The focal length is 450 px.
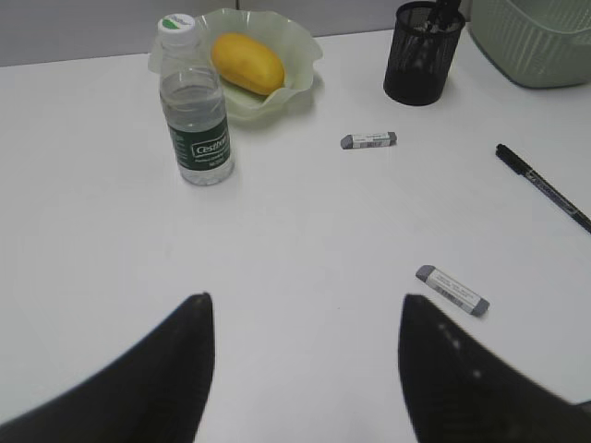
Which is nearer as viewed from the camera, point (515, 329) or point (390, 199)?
point (515, 329)

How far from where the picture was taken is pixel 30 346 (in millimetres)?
371

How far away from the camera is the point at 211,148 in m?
0.452

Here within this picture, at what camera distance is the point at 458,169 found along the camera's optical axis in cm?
51.9

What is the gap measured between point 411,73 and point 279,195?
23.4 cm

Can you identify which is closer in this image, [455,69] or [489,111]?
[489,111]

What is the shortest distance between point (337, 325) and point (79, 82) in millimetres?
467

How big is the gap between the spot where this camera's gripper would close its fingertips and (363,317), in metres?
0.289

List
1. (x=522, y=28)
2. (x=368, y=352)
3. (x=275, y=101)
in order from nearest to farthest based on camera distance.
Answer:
1. (x=368, y=352)
2. (x=275, y=101)
3. (x=522, y=28)

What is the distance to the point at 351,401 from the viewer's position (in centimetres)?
35.0

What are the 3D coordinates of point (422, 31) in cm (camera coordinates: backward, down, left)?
(-52.2, -19.7, -14.4)

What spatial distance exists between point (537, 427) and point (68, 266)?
43.2 cm

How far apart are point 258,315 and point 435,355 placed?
31.5cm

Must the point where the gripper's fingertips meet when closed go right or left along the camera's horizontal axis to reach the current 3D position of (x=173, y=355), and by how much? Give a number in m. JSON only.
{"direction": "left", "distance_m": 0.026}

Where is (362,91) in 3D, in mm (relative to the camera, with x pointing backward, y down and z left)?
(-611, -152, -89)

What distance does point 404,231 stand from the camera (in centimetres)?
45.9

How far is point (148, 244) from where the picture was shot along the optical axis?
0.440 metres

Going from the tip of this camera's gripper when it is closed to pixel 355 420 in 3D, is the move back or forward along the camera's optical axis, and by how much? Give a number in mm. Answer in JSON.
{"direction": "forward", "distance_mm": 221}

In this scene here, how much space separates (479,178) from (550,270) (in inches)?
4.92

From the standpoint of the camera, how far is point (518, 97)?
2.008 feet

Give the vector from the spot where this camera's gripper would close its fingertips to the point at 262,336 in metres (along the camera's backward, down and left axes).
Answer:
(-0.261, 0.079, 0.030)

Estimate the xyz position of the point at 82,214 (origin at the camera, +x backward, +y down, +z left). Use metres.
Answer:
(-0.461, 0.010, 0.215)

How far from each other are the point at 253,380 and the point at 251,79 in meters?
0.361

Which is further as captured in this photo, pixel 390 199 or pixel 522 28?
pixel 522 28

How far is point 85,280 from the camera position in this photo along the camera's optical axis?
0.412 meters

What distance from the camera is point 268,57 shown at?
0.568 meters

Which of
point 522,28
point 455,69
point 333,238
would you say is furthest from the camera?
point 455,69
